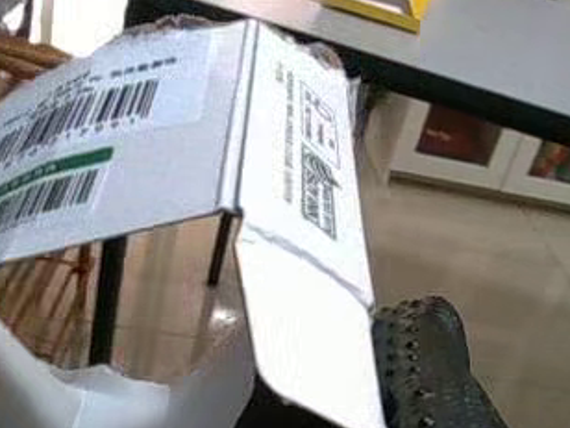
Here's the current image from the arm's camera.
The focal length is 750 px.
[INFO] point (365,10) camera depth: 0.71 metres
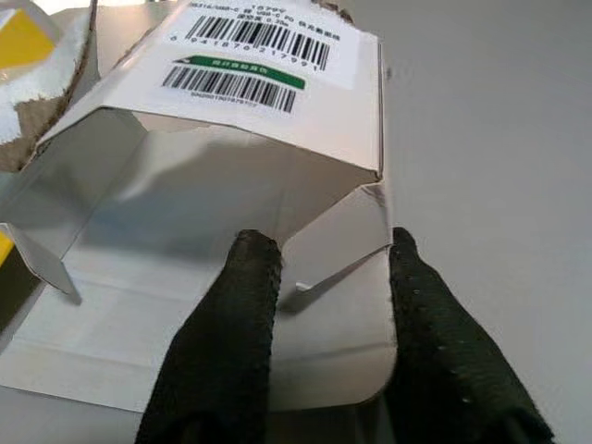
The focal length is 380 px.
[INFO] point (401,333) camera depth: 0.07 metres
